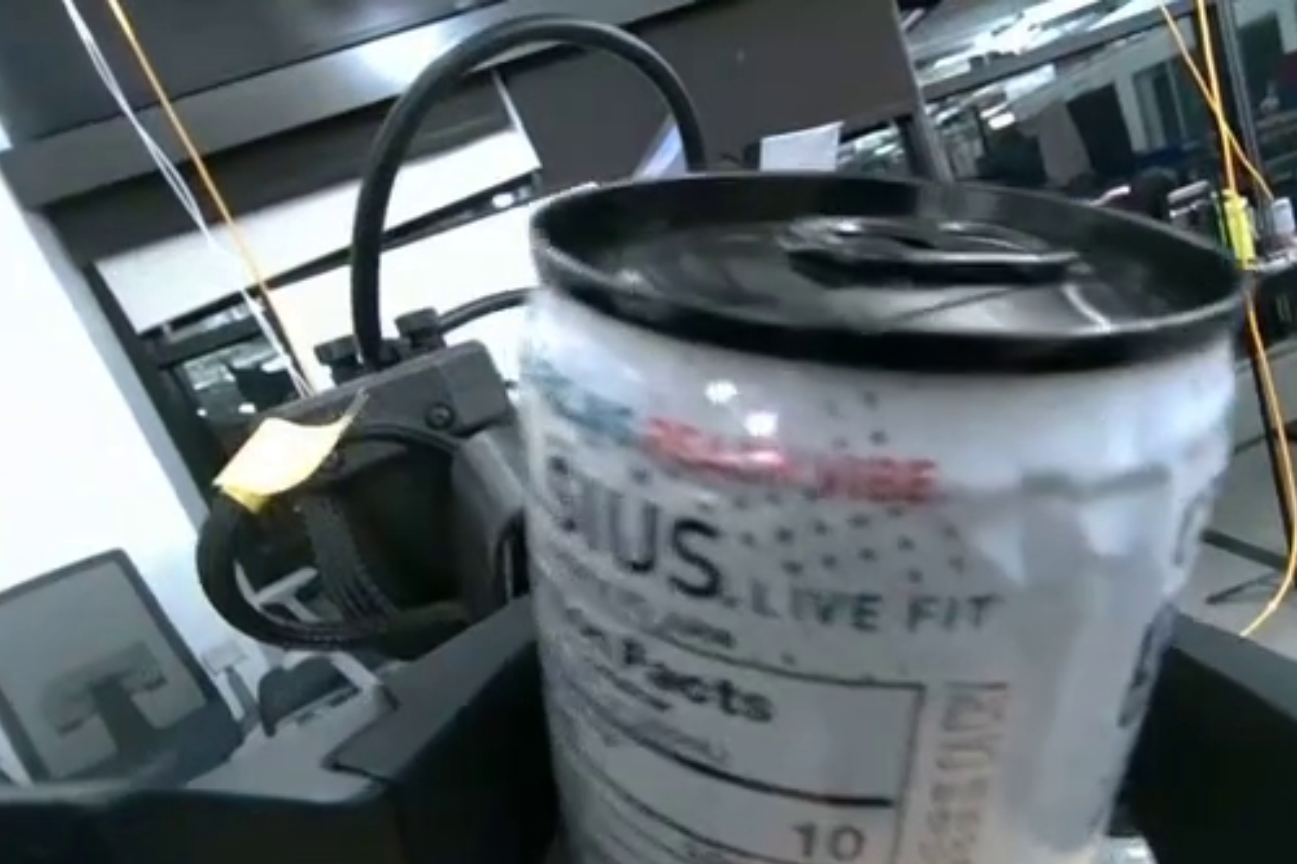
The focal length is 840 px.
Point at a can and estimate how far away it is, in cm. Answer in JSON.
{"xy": [880, 385], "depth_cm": 5.5}
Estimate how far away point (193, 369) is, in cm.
303.9
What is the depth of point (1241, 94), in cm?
393.7
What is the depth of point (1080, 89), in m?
3.738
